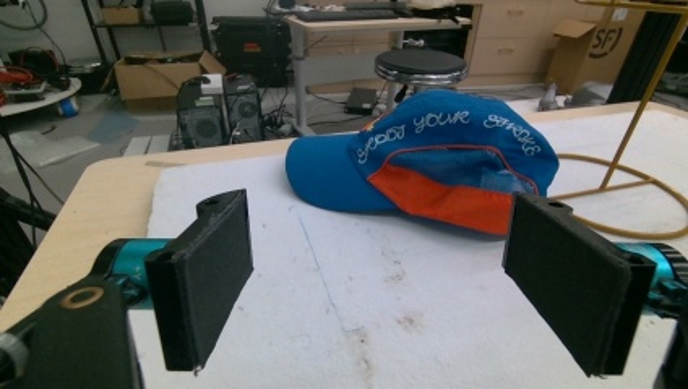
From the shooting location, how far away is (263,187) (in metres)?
0.372

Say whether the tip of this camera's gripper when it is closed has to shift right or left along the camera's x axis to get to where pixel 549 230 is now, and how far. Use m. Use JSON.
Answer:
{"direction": "right", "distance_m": 0.040}

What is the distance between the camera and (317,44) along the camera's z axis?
1.991 metres

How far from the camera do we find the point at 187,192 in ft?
1.190

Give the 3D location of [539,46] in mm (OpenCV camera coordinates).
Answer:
(1613, -1228, 2889)

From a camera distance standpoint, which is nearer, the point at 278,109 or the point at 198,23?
the point at 278,109

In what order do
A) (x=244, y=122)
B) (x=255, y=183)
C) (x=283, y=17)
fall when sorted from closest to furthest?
(x=255, y=183), (x=283, y=17), (x=244, y=122)

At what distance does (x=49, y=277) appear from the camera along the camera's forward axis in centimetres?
27.4

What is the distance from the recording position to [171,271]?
6.7 cm

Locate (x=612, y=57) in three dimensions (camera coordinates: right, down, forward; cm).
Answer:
(199.7, -102.2, 260.1)

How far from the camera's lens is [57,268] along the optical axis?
0.929 ft

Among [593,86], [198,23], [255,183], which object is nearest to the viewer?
[255,183]

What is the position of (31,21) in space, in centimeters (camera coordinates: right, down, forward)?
(-215.0, -118.9, 241.1)

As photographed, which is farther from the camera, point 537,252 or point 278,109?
point 278,109

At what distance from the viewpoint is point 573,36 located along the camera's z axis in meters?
2.548

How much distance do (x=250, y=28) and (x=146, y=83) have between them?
2.759 ft

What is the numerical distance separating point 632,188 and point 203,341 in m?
0.466

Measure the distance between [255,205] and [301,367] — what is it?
177mm

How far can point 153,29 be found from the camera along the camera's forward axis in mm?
2649

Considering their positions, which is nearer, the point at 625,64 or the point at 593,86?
the point at 625,64

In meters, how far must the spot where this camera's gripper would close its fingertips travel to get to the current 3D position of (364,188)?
0.220

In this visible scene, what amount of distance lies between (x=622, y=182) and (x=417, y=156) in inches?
10.19

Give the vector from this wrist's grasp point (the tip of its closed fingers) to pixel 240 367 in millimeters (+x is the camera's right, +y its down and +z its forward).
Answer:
(-71, 95, 95)

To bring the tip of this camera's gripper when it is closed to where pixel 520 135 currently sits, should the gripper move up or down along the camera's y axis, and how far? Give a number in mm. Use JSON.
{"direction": "up", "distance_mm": 57}

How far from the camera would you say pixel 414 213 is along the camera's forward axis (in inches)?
12.19

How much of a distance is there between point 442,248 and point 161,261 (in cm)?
26.1

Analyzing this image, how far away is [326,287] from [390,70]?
102.5 cm
